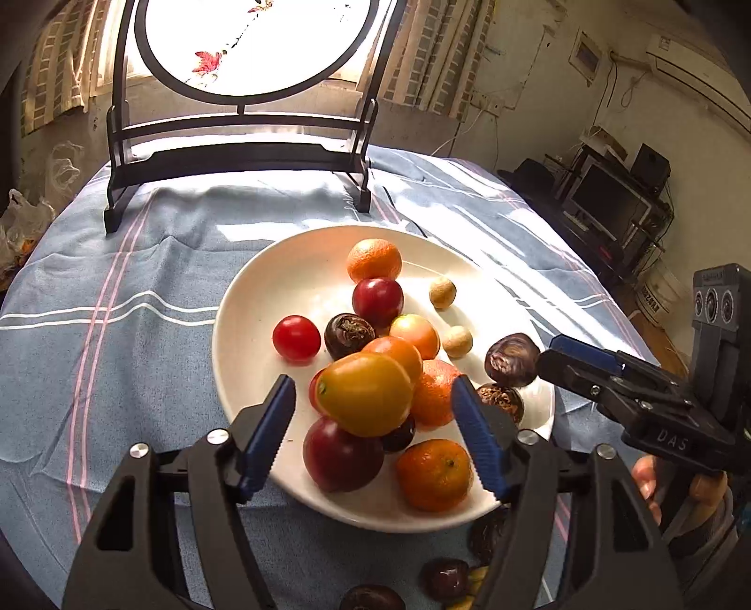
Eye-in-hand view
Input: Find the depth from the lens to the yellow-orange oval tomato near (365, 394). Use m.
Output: 0.116 m
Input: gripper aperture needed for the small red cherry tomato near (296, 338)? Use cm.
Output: 3.2 cm
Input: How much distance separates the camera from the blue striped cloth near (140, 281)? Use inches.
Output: 7.3 in
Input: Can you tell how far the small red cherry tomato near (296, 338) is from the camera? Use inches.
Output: 6.9 in
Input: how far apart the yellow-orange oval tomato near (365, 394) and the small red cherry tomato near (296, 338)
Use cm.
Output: 7.7 cm
